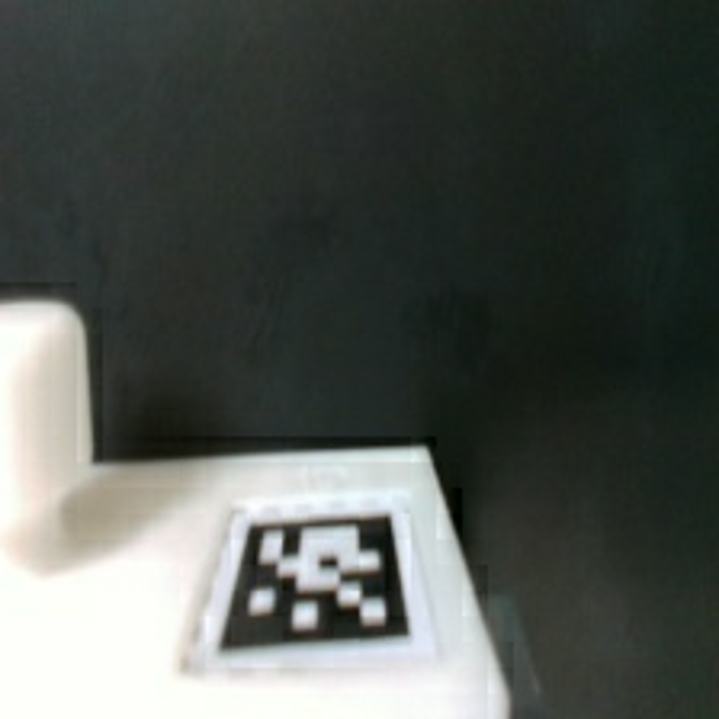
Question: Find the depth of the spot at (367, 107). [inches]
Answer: 3.2 inches, roughly.

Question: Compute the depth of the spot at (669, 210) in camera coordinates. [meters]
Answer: The camera is 0.086 meters from the spot at (669, 210).

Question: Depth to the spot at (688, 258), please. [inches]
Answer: That's 3.4 inches.

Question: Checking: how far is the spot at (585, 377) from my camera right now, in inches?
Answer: 3.5 inches from the camera.

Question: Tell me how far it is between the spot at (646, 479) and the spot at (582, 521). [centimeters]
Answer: Best guess: 1.2 centimeters.

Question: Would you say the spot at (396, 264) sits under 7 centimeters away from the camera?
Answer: no

